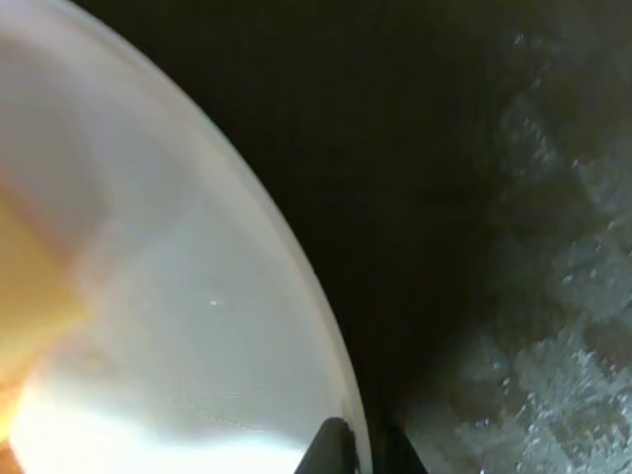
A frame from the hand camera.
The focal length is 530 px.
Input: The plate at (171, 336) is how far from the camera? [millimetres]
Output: Approximately 113 millimetres
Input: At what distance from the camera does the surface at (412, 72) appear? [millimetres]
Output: Approximately 90 millimetres
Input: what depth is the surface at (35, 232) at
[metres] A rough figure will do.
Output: Approximately 0.12 metres
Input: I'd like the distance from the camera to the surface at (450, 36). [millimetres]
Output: Approximately 87 millimetres
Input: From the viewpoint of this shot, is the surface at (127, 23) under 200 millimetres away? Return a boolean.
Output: True
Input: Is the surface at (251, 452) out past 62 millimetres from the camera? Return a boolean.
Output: True
